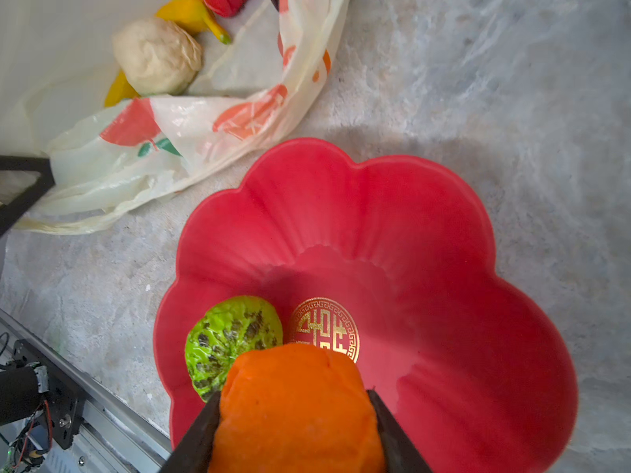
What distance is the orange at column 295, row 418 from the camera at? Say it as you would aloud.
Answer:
sixty-nine millimetres
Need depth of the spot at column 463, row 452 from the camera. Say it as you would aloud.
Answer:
one hundred thirty-nine millimetres
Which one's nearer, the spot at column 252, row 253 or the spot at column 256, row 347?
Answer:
the spot at column 256, row 347
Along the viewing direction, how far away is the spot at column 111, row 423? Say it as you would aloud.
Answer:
two hundred ninety-two millimetres
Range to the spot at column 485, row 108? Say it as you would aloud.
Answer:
one hundred eighty-nine millimetres
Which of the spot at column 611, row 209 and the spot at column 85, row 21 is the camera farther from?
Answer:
the spot at column 85, row 21
